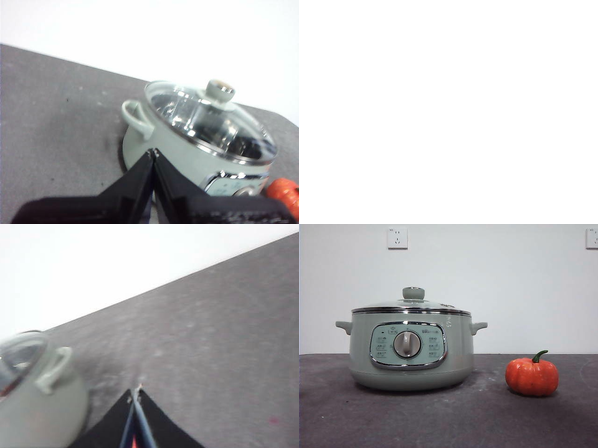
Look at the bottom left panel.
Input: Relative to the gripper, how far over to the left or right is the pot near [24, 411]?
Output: About 13.1 centimeters left.
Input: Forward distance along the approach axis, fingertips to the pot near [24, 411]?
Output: Estimated 16.9 centimeters.
